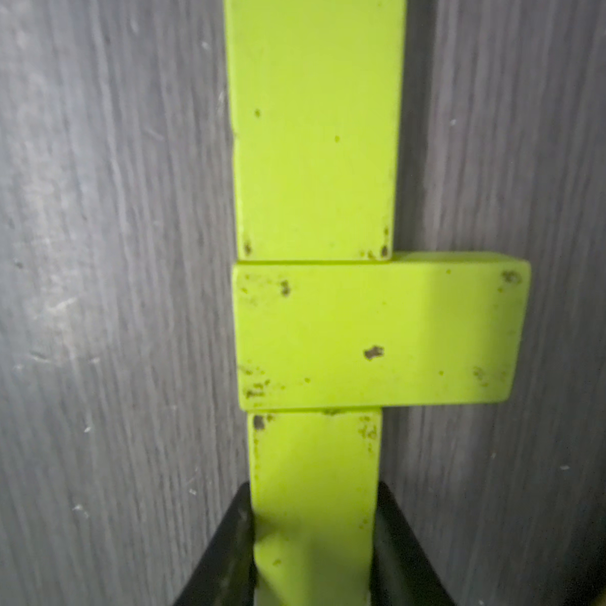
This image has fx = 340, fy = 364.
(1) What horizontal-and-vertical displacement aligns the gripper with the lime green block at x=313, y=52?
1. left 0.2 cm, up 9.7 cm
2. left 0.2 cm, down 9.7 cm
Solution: 1
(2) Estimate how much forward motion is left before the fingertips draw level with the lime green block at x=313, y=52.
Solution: 0.6 cm
